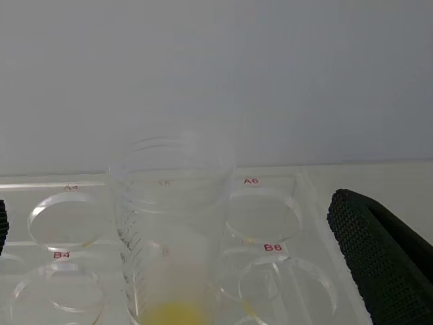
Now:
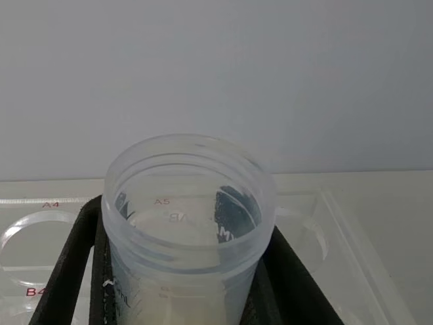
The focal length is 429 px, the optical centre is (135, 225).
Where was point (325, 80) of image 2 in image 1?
[302, 79]
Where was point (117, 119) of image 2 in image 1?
[126, 114]
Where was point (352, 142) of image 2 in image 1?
[330, 133]
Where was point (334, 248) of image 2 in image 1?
[311, 222]
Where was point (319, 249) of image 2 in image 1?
[297, 223]
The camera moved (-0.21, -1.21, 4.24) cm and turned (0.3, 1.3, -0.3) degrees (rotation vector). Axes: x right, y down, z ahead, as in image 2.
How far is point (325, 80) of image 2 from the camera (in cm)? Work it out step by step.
Match in image 1: (302, 79)
Lens distortion: small
With the camera's turn undone = (302, 79) rotated by (-0.3, -1.3, 0.3) degrees = (291, 84)
Parallax in x = 291 − 325 = -34 px
Pixels from centre = 291 − 135 = 156 px
Depth = (focal length × move right − pixels from centre × move ahead) ÷ parallax = (429 × (-0.21) − 156 × 4.24) ÷ (-34) = (-90.09 − 661.44) ÷ (-34) = -751.53 ÷ (-34) = 22.1 cm
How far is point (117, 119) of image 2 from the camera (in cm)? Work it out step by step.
Match in image 1: (126, 114)
Lens distortion: small
With the camera's turn undone = (126, 114) rotated by (-0.3, -1.3, 0.3) degrees = (117, 116)
Parallax in y = 116 − 119 = -3 px, too small to triangulate
Estimated depth ≈ 24.0 cm
